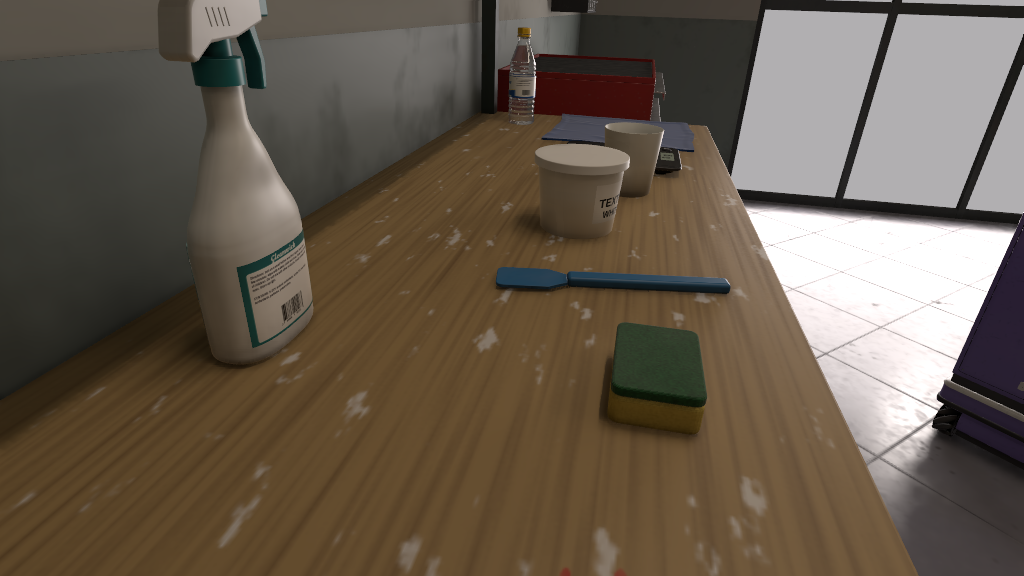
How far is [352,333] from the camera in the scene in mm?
507

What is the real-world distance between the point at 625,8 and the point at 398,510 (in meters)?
3.766

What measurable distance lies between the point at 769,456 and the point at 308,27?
71.6 centimetres

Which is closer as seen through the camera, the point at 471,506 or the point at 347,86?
the point at 471,506

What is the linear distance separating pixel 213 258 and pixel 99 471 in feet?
0.498

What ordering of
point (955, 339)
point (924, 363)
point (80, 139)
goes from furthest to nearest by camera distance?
point (955, 339) → point (924, 363) → point (80, 139)

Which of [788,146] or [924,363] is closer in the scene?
[924,363]

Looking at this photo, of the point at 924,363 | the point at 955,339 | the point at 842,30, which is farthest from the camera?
the point at 842,30

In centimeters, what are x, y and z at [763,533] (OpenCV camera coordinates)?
(14.3, 14.0, 32.6)

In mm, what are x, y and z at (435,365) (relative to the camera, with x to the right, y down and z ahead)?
(-62, 63, 467)

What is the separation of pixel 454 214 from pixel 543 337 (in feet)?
1.118

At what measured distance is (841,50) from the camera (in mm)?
3446

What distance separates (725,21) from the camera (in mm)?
3439

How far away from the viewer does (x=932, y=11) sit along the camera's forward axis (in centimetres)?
324.1

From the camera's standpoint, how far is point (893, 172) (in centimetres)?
367.0

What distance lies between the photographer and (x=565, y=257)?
2.215 ft

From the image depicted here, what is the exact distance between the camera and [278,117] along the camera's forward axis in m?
0.695

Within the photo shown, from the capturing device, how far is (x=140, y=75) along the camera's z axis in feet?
1.630

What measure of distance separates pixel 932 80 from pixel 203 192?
13.841ft

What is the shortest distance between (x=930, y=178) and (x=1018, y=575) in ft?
10.069

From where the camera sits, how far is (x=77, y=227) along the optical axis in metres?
0.457

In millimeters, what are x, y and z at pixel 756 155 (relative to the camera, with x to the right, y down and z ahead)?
(1621, -878, 3801)
